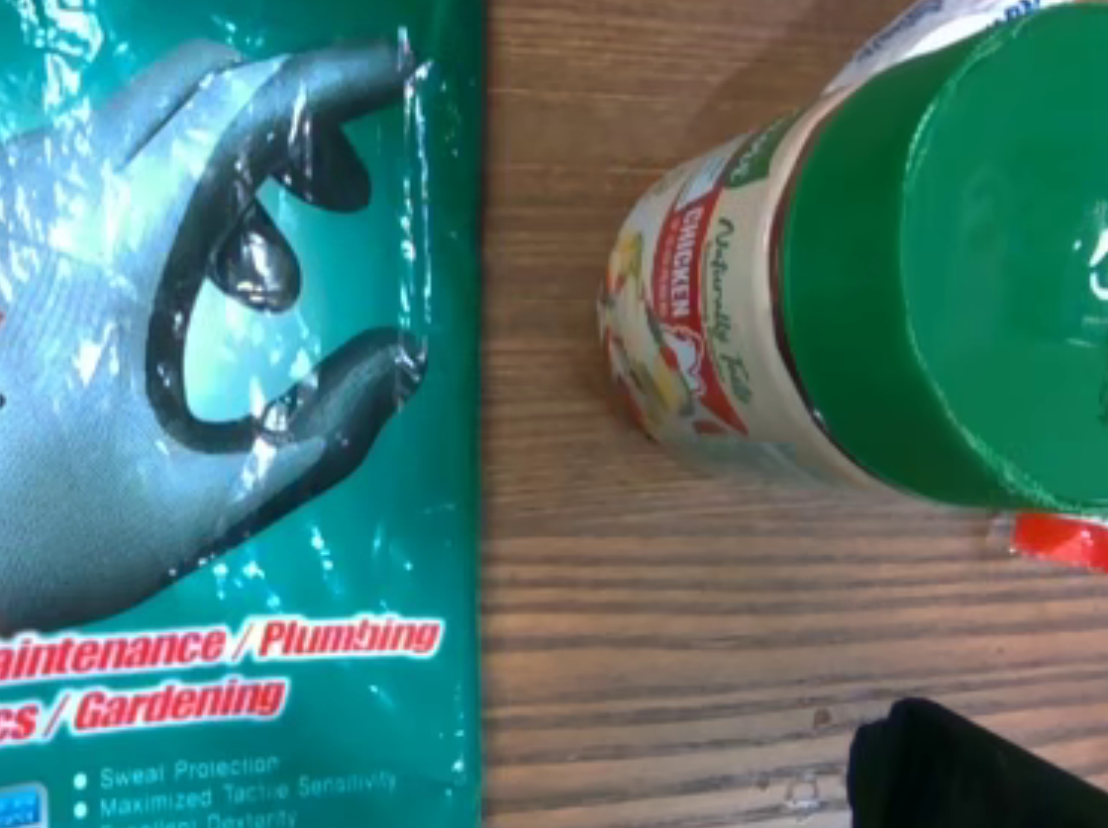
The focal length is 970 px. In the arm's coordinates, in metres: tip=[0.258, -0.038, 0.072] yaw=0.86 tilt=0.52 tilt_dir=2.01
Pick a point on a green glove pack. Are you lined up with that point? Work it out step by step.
Green glove pack: at (69, 105)
Spot straight below the gripper: (315, 611)
Offset right in the picture ≈ -0.041 m
Offset up in the picture ≈ 0.083 m
Picture right, in the arm's axes = (cos(yaw), sin(yaw)) = (cos(0.86), sin(0.86)) = (0.652, 0.758)
Picture up, in the arm's axes = (-sin(yaw), cos(yaw)) = (-0.758, 0.652)
Move = offset right × picture right + offset up × picture up = -0.041 × (0.652, 0.758) + 0.083 × (-0.758, 0.652) = (-0.090, 0.023) m
Goal = tip + move = (0.258, -0.038) + (-0.090, 0.023) = (0.168, -0.015) m
Length of the move = √((-0.090)² + 0.023²) = 0.093 m
Lined up (within 0.02 m)? 0.093 ≥ 0.02, so no
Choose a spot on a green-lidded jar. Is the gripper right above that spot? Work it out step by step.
Green-lidded jar: at (972, 271)
Spot straight below the gripper: (315, 611)
Offset right in the picture ≈ 0.071 m
Offset up in the picture ≈ 0.051 m
Picture right, in the arm's axes = (cos(yaw), sin(yaw)) = (cos(0.86), sin(0.86)) = (0.652, 0.758)
Picture up, in the arm's axes = (-sin(yaw), cos(yaw)) = (-0.758, 0.652)
Move = offset right × picture right + offset up × picture up = 0.071 × (0.652, 0.758) + 0.051 × (-0.758, 0.652) = (0.008, 0.087) m
Goal = tip + move = (0.258, -0.038) + (0.008, 0.087) = (0.266, 0.049) m
Length of the move = √(0.008² + 0.087²) = 0.087 m
Lined up (within 0.02 m)? 0.087 ≥ 0.02, so no
